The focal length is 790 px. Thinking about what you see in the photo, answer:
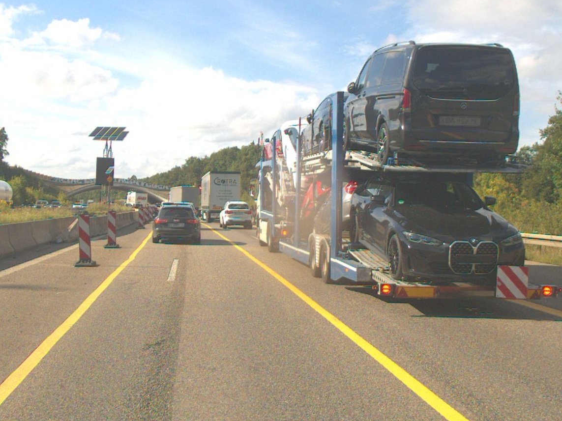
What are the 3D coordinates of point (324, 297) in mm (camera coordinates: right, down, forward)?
(721, 1389, 13321)

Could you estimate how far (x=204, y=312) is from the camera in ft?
36.9

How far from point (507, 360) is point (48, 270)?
1160cm

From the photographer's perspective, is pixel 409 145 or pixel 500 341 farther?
pixel 409 145

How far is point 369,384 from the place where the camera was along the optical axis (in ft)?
23.0

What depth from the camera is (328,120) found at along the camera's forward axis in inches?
703

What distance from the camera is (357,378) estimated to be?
7171 mm

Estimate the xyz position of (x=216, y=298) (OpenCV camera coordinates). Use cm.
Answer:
(-105, 136, 1291)

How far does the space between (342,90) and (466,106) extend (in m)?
3.25

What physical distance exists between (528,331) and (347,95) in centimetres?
560

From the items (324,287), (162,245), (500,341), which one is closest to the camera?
(500,341)

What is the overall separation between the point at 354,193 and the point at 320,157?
77.7 inches

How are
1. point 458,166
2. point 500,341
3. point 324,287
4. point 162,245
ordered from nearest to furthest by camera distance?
point 500,341, point 458,166, point 324,287, point 162,245

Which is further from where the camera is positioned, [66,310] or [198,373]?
[66,310]

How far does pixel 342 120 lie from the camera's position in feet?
46.9

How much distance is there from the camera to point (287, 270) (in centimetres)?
1874

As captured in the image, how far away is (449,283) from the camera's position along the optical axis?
12.7m

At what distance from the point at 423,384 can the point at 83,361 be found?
10.5ft

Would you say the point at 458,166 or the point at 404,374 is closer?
the point at 404,374

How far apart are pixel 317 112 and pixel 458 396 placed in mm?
11989

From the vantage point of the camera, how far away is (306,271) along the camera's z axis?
18.5 m

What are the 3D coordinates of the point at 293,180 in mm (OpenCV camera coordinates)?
(361, -872, 23913)

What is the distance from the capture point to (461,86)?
1150cm
